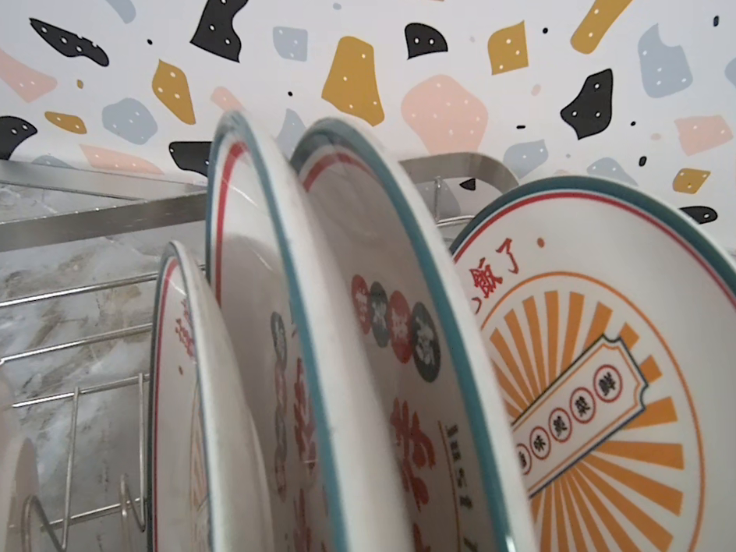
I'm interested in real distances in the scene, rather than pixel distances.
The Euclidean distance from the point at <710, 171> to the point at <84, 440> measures 41.8 cm.
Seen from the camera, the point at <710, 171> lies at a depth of 35.0 cm.
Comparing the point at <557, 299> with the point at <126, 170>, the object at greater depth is the point at <126, 170>.
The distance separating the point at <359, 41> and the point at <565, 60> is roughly 12.4 cm.
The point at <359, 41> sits 33.3 cm from the camera.
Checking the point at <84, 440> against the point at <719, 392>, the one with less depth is the point at <719, 392>.
